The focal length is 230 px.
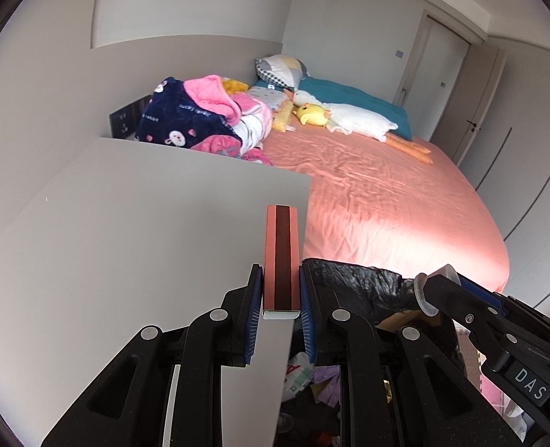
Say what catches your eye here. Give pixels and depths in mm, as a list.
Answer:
- white nightstand [134, 227]: 245 mm
- slim salmon-pink box [281, 255]: 119 mm

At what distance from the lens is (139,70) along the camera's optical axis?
422mm

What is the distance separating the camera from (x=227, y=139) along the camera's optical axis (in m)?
0.480

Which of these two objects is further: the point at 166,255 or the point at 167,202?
the point at 167,202

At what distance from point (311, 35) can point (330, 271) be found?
2794 mm

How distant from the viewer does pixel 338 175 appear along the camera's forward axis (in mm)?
965

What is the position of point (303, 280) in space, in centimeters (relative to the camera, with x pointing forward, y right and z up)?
(10.4, 1.3, -2.7)

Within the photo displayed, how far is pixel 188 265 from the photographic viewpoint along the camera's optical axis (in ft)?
0.746

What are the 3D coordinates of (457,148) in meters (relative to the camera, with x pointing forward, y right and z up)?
(1.953, 2.187, 0.905)

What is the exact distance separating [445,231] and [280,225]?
106.0cm

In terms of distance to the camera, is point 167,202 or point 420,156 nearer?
point 167,202

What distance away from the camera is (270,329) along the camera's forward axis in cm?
19.7

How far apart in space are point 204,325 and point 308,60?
2.947 m

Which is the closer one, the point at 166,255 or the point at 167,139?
the point at 166,255

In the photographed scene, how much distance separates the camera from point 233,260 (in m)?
0.243

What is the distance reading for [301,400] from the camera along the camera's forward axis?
13.98 inches

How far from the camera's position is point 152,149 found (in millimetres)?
370

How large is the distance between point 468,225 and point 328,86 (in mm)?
1447
